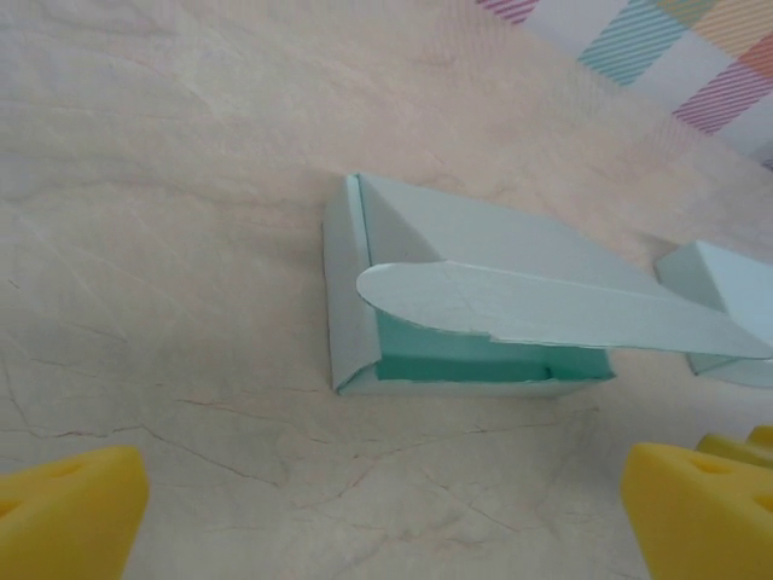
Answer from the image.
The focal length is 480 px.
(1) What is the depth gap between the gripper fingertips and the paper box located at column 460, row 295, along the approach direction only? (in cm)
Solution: 6 centimetres
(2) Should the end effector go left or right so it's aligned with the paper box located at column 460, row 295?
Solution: Right
